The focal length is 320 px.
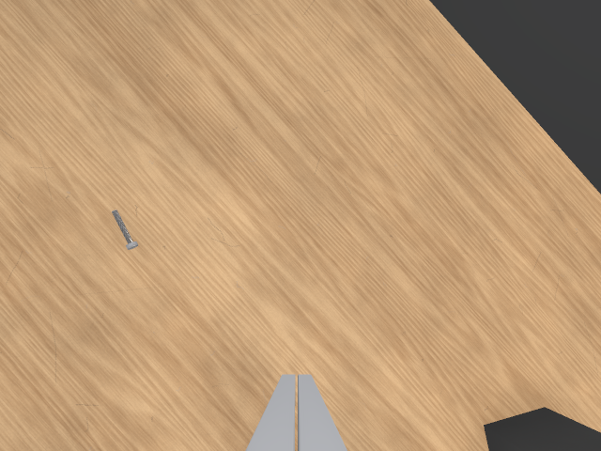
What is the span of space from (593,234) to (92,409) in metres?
0.330

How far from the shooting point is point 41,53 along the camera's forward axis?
18.0 cm

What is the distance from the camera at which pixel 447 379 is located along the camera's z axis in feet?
0.634

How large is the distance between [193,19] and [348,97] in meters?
0.108

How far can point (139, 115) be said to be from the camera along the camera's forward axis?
18.4cm

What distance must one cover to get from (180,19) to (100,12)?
0.147 feet

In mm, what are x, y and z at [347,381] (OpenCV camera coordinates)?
(27, 90, 183)

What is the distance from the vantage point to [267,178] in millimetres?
191

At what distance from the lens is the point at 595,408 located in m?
0.207

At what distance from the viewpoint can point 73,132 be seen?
177 mm

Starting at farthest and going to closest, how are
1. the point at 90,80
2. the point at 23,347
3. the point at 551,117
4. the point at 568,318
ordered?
the point at 551,117, the point at 568,318, the point at 90,80, the point at 23,347

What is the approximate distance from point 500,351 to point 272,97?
215mm

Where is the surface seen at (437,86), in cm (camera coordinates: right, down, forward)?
(9.4, -9.6, 22.0)

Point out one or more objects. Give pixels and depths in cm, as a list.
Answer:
- bolt (124, 231): 17.0 cm

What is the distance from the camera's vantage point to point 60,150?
0.174 metres

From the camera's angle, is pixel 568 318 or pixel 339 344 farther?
pixel 568 318

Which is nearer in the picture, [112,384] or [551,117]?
[112,384]

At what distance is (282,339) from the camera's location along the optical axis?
18.0cm
